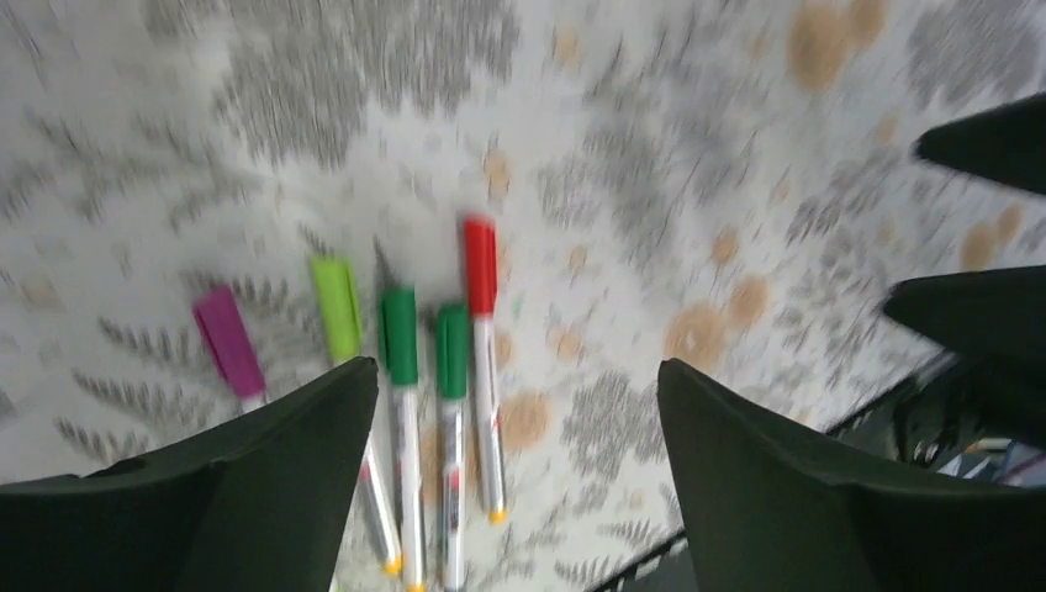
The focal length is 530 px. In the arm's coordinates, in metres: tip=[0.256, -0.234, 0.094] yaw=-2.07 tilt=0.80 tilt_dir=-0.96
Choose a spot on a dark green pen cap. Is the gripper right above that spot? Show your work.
Dark green pen cap: at (452, 320)
Where the gripper would land: (440, 318)
Gap right in the image ≈ 0.004 m
Gap up in the image ≈ -0.001 m
Image right, in the arm's axes = (cos(yaw), sin(yaw)) = (cos(-2.07), sin(-2.07)) = (-0.479, -0.878)
Image up, in the arm's axes = (-sin(yaw), cos(yaw)) = (0.878, -0.479)
Move = gap right × image right + gap up × image up = 0.004 × (-0.479, -0.878) + (-0.001) × (0.878, -0.479) = (-0.003, -0.003) m
New position = tip + move = (0.256, -0.234) + (-0.003, -0.003) = (0.253, -0.237) m
Distance to move = √((-0.003)² + (-0.003)²) = 0.004 m
Lined up (within 0.02 m)? 0.004 < 0.02, so yes
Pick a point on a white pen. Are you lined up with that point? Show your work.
White pen: at (481, 241)
Where the gripper would land: (440, 318)
Gap right in the image ≈ 0.017 m
Gap up in the image ≈ 0.031 m
Image right, in the arm's axes = (cos(yaw), sin(yaw)) = (cos(-2.07), sin(-2.07)) = (-0.479, -0.878)
Image up, in the arm's axes = (-sin(yaw), cos(yaw)) = (0.878, -0.479)
Move = gap right × image right + gap up × image up = 0.017 × (-0.479, -0.878) + 0.031 × (0.878, -0.479) = (0.019, -0.030) m
New position = tip + move = (0.256, -0.234) + (0.019, -0.030) = (0.275, -0.264) m
Distance to move = √(0.019² + (-0.030)²) = 0.036 m
Lined up (within 0.02 m)? 0.036 ≥ 0.02, so no
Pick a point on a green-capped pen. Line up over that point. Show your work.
Green-capped pen: at (332, 270)
Where the gripper would land: (440, 318)
Gap right in the image ≈ -0.041 m
Gap up in the image ≈ 0.022 m
Image right, in the arm's axes = (cos(yaw), sin(yaw)) = (cos(-2.07), sin(-2.07)) = (-0.479, -0.878)
Image up, in the arm's axes = (-sin(yaw), cos(yaw)) = (0.878, -0.479)
Move = gap right × image right + gap up × image up = -0.041 × (-0.479, -0.878) + 0.022 × (0.878, -0.479) = (0.039, 0.025) m
New position = tip + move = (0.256, -0.234) + (0.039, 0.025) = (0.295, -0.209) m
Distance to move = √(0.039² + 0.025²) = 0.046 m
Already lined up (within 0.02 m)? 0.046 ≥ 0.02, so no
